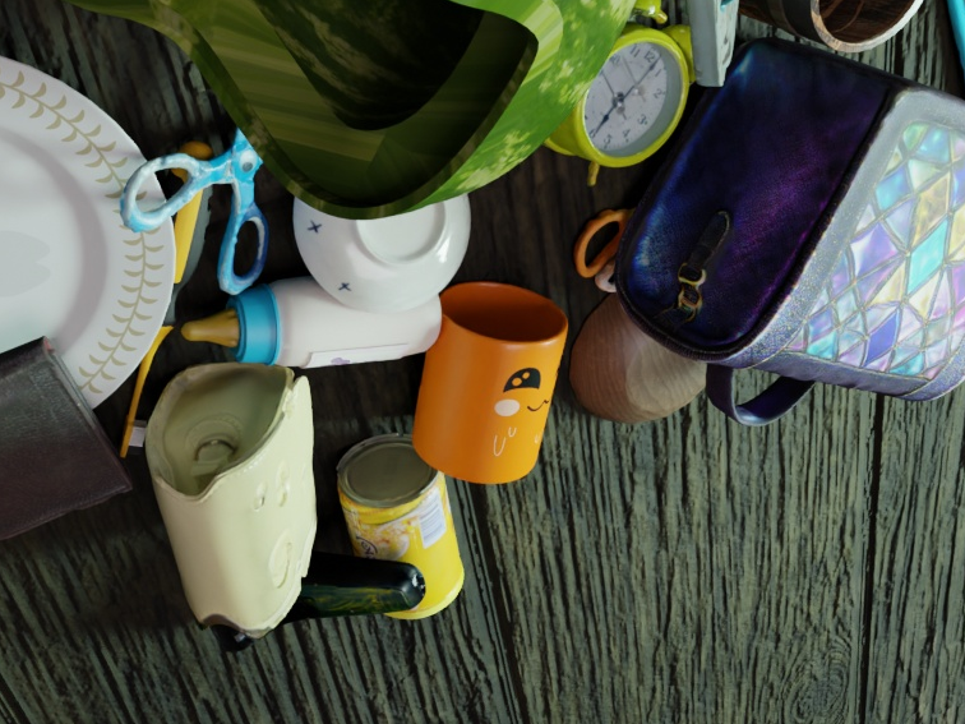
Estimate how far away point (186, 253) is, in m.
0.616
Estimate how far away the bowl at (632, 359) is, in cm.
77.4
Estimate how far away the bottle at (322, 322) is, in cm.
65.3
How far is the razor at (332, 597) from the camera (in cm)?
72.2
